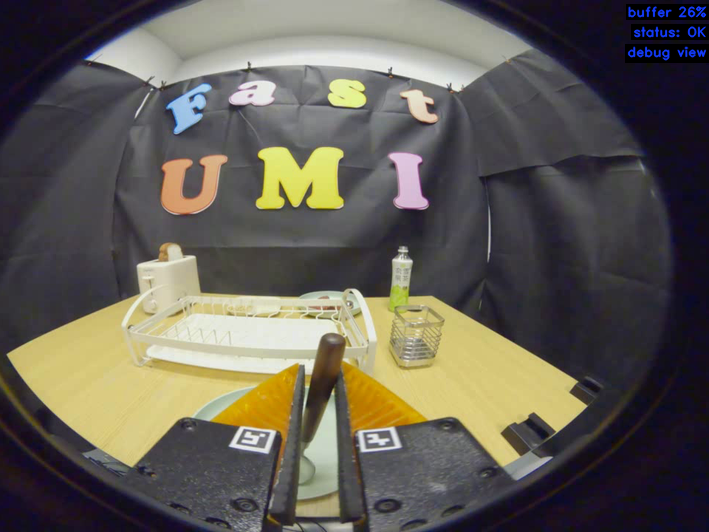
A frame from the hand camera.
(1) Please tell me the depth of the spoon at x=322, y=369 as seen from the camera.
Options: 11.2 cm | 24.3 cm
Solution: 11.2 cm
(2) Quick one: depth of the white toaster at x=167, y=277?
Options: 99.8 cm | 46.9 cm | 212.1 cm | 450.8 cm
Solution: 46.9 cm
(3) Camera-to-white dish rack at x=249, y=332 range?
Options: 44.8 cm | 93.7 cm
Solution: 44.8 cm
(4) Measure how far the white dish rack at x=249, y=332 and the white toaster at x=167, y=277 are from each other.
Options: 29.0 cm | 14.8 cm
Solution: 29.0 cm
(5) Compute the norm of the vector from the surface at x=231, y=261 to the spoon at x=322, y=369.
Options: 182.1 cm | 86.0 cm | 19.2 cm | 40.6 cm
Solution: 86.0 cm
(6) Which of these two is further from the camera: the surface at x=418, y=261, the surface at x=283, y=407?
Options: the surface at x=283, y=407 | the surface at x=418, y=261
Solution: the surface at x=418, y=261
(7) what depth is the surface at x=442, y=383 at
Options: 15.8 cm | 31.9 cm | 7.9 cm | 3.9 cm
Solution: 31.9 cm
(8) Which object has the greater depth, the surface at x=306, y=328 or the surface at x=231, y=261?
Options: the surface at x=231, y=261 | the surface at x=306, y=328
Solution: the surface at x=231, y=261
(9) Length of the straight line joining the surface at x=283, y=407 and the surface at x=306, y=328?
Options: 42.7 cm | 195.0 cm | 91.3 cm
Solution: 42.7 cm
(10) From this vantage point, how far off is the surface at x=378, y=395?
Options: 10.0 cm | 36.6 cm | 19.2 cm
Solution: 10.0 cm
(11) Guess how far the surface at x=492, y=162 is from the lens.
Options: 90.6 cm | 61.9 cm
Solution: 90.6 cm
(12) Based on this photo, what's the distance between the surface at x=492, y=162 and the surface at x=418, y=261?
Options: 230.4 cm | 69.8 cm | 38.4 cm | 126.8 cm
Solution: 69.8 cm
